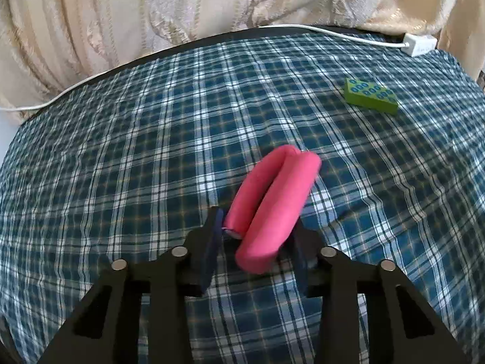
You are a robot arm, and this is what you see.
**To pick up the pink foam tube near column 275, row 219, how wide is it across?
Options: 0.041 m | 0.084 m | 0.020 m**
0.020 m

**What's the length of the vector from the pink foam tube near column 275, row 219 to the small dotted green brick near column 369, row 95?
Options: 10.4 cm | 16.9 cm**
16.9 cm

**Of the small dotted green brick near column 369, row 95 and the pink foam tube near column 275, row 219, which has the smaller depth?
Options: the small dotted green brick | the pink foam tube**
the pink foam tube

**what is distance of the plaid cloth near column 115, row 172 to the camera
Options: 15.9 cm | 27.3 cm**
15.9 cm

